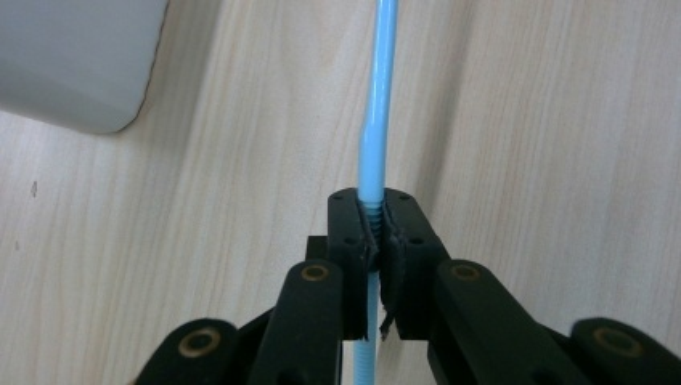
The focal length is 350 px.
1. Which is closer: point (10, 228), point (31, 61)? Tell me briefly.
Looks like point (31, 61).
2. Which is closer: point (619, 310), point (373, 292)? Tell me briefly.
Looks like point (373, 292).
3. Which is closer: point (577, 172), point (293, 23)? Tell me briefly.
Looks like point (577, 172).
